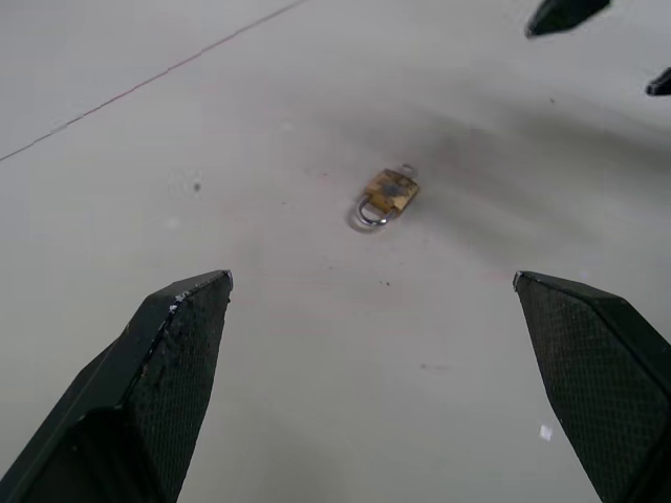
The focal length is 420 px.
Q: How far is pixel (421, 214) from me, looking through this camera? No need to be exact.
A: 22 centimeters.
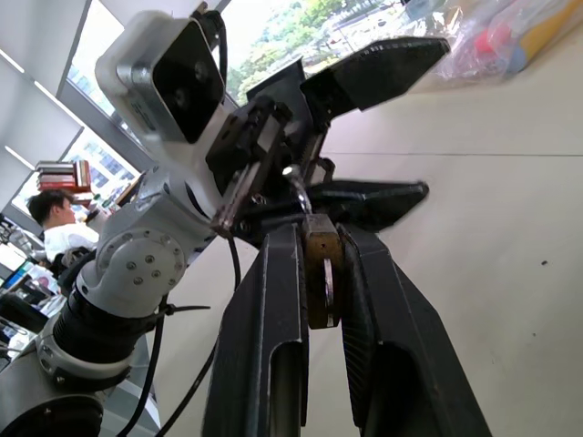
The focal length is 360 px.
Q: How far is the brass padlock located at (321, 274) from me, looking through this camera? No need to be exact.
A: 8 centimeters.
